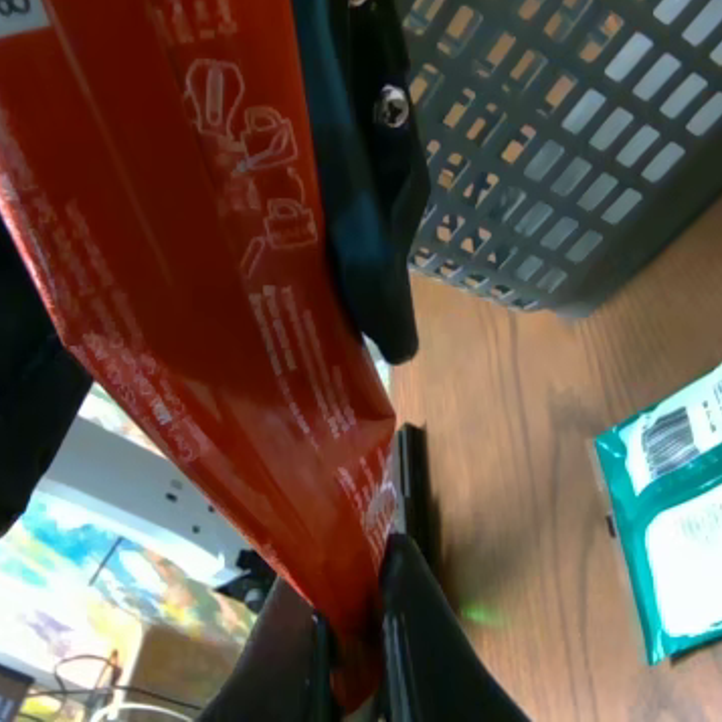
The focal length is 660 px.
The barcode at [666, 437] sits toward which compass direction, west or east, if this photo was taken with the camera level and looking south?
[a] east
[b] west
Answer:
b
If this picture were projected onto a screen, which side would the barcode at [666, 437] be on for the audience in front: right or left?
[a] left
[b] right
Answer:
b
